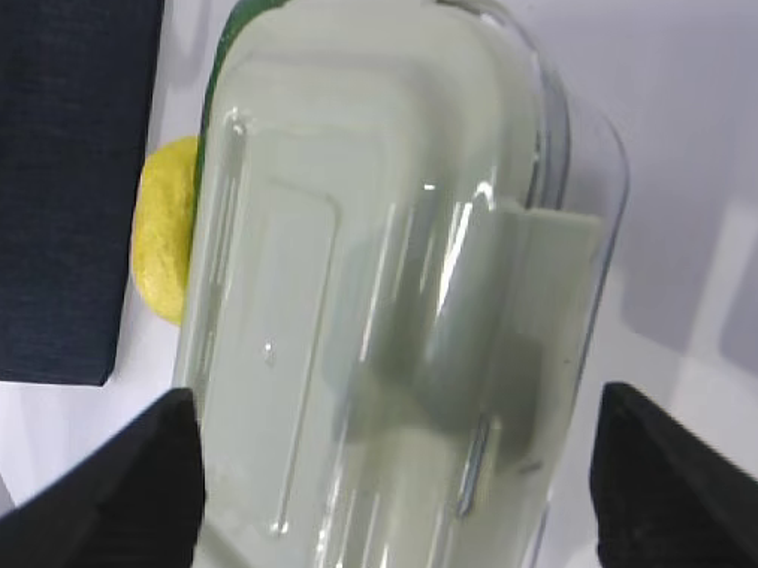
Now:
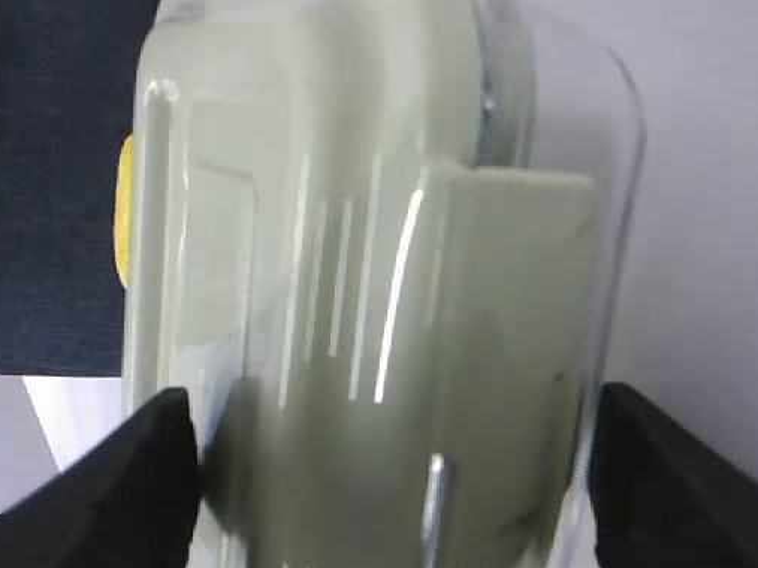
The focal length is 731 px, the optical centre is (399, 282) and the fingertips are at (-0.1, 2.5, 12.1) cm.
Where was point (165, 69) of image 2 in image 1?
[244, 101]
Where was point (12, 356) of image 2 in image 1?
out of view
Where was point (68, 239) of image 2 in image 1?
[60, 251]
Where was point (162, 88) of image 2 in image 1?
[240, 117]
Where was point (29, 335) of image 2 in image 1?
[14, 341]
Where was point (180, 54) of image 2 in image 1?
[262, 91]
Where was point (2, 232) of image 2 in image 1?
[1, 241]
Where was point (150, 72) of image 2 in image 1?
[229, 101]
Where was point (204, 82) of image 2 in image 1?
[290, 118]
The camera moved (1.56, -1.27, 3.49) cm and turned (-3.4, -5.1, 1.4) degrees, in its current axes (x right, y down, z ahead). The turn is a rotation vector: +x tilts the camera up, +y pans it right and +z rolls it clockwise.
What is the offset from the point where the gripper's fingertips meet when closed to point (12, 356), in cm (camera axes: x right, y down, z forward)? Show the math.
Match in image 1: out of view, so can't triangulate
Depth ≈ 32.4 cm
Right of the camera ≈ -16.9 cm
Down from the camera ≈ 3.2 cm
From the fingertips = (right, down, depth) - fingertips = (-16.9, 3.2, 32.4) - (-0.1, 2.5, 12.1) = (-16.8, 0.7, 20.3) cm
Between the fingers? no
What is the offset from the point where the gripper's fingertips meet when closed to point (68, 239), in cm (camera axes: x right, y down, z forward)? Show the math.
Match in image 1: (60, 251)
Lens distortion: small
With the camera's turn undone = (60, 251) rotated by (3.4, 5.1, -1.4) degrees = (134, 217)
Disparity in x = 134 - 68 = 66 px
Pixels from centre = 134 - 399 = -265 px
Depth = (focal length * move right - pixels from centre * move ahead) / disparity = (731 * 1.56 - (-265) * 3.49) / 66 = (1140.36 - (-924.85)) / 66 = 2065.21 / 66 = 31.3 cm
Right of the camera = (x - centre x) * depth / focal length = (68 - 399) * 31.3 / 731 = -14.2 cm
Down from the camera = (y - centre y) * depth / focal length = (239 - 282) * 31.3 / 731 = -1.8 cm
From the fingertips = (right, down, depth) - fingertips = (-14.2, -1.8, 31.3) - (-0.1, 2.5, 12.1) = (-14.1, -4.3, 19.2) cm
Between the fingers? no
